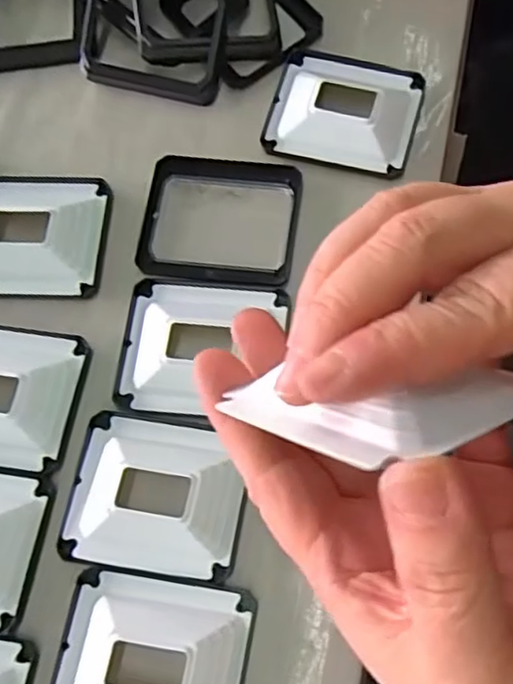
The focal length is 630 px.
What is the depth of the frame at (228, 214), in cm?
33.1
